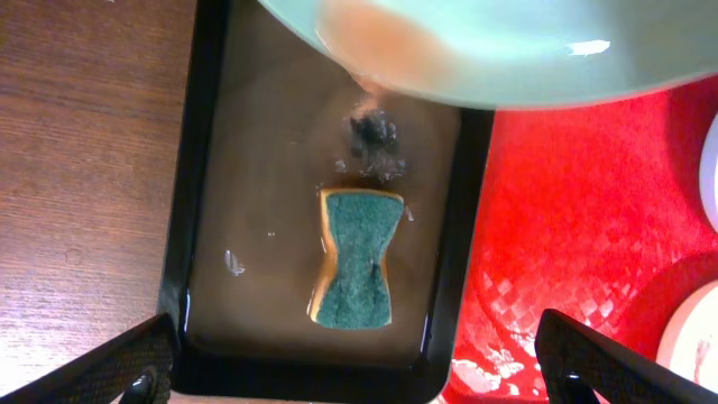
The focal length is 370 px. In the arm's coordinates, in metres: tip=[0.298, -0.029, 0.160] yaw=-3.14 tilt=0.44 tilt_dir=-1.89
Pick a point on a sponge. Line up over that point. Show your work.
Sponge: at (350, 306)
Spot straight below the gripper: (327, 243)
Offset right in the picture ≈ 0.015 m
Offset up in the picture ≈ -0.044 m
Picture right, in the arm's axes = (cos(yaw), sin(yaw)) = (cos(-3.14), sin(-3.14)) = (-1.000, -0.002)
Picture up, in the arm's axes = (-sin(yaw), cos(yaw)) = (0.002, -1.000)
Move = offset right × picture right + offset up × picture up = 0.015 × (-1.000, -0.002) + (-0.044) × (0.002, -1.000) = (-0.015, 0.044) m
New position = tip + move = (0.298, -0.029) + (-0.015, 0.044) = (0.283, 0.015) m
Length of the move = √((-0.015)² + 0.044²) = 0.046 m
Lined up before moving (within 0.02 m)? 0.046 ≥ 0.02, so no
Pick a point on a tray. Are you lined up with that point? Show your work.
Tray: at (208, 374)
Spot straight below the gripper: (327, 243)
Offset right in the picture ≈ -0.077 m
Offset up in the picture ≈ -0.084 m
Picture right, in the arm's axes = (cos(yaw), sin(yaw)) = (cos(-3.14), sin(-3.14)) = (-1.000, -0.002)
Picture up, in the arm's axes = (-sin(yaw), cos(yaw)) = (0.002, -1.000)
Move = offset right × picture right + offset up × picture up = -0.077 × (-1.000, -0.002) + (-0.084) × (0.002, -1.000) = (0.077, 0.084) m
New position = tip + move = (0.298, -0.029) + (0.077, 0.084) = (0.375, 0.055) m
Length of the move = √(0.077² + 0.084²) = 0.114 m
Lined up (within 0.02 m)? 0.114 ≥ 0.02, so no
